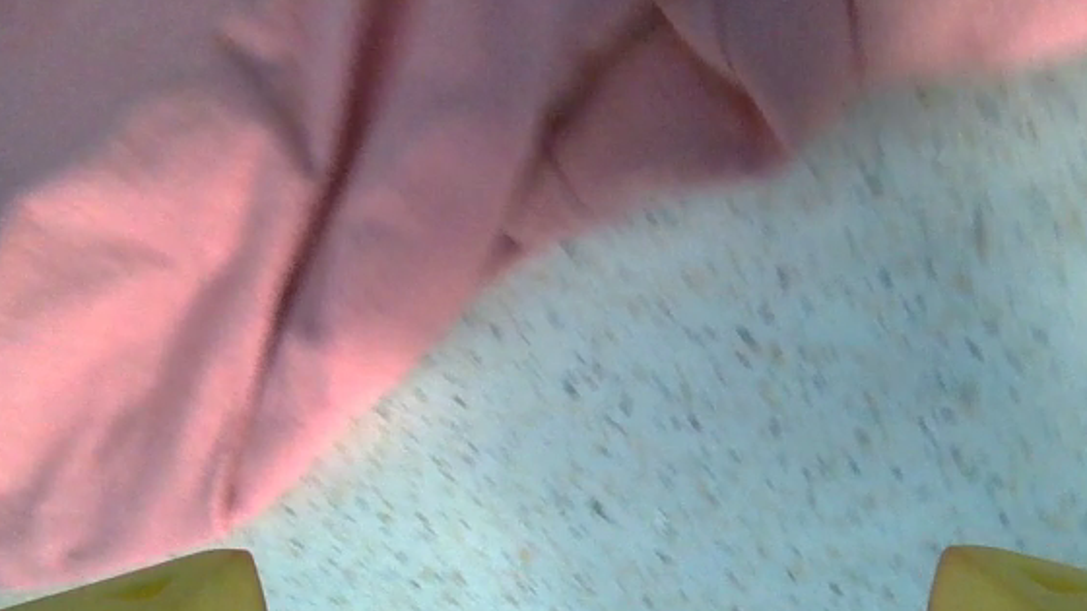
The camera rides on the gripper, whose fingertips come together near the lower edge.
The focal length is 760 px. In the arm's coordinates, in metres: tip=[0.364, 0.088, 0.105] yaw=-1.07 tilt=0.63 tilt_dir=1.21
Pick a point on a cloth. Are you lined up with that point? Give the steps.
Cloth: pixel (297, 80)
Where the gripper would land if it went straight down: (763, 458)
Offset right in the image ≈ -0.118 m
Offset up in the image ≈ 0.097 m
Image right, in the arm's axes = (cos(yaw), sin(yaw)) = (cos(-1.07), sin(-1.07)) = (0.480, -0.877)
Image up, in the arm's axes = (-sin(yaw), cos(yaw)) = (0.877, 0.480)
Move = offset right · image right + offset up · image up = -0.118 · (0.480, -0.877) + 0.097 · (0.877, 0.480) = (0.028, 0.150) m
Goal = tip + move = (0.364, 0.088) + (0.028, 0.150) = (0.392, 0.238) m
Distance to move = √(0.028² + 0.150²) = 0.153 m
Lined up (within 0.02 m)? 0.153 ≥ 0.02, so no
